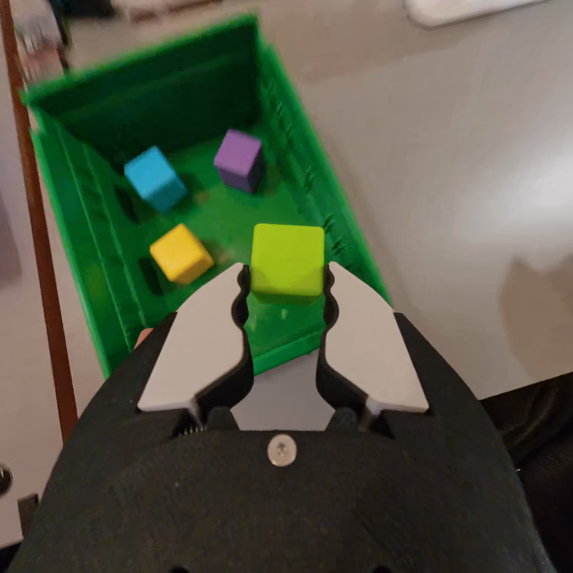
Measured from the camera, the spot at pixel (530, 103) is 312 mm away.
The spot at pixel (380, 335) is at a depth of 83 mm.
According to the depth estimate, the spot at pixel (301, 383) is 269 mm from the camera.
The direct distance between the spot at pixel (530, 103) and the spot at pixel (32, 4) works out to 681 mm.
